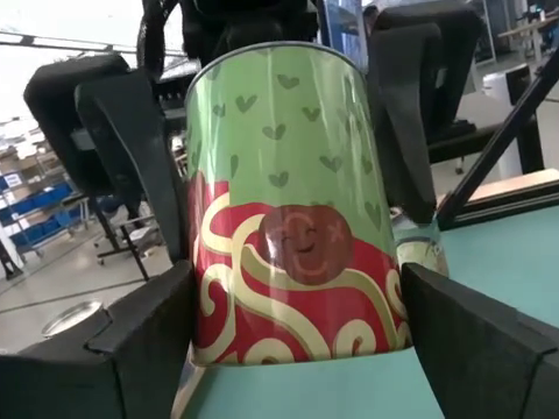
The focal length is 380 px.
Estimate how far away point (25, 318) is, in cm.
347.6
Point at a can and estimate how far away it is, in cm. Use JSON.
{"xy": [291, 239], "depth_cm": 8.9}
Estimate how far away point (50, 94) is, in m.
0.148
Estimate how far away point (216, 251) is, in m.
0.094
